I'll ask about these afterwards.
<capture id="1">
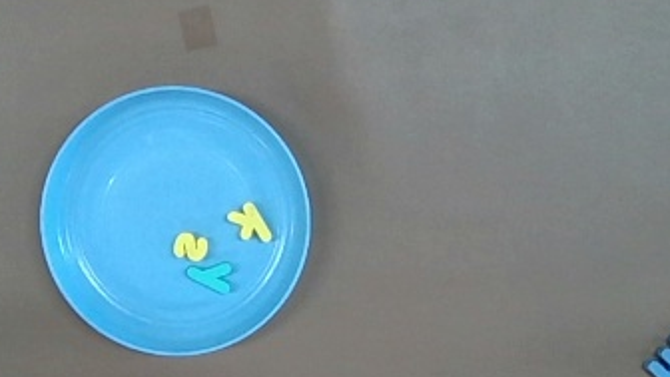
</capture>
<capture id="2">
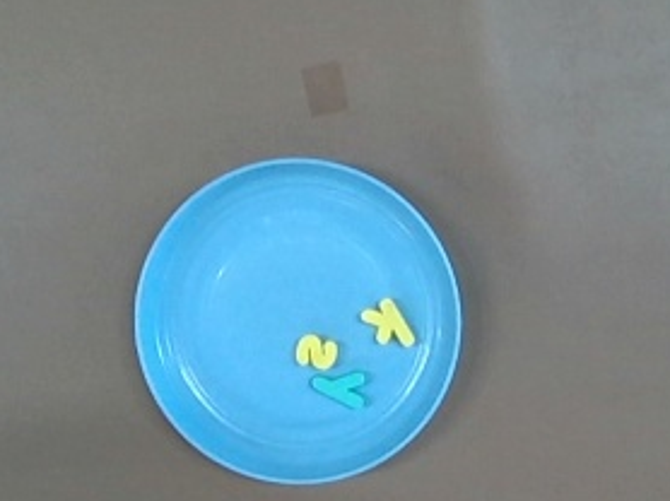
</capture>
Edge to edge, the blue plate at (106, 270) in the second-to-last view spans 19.9 cm.
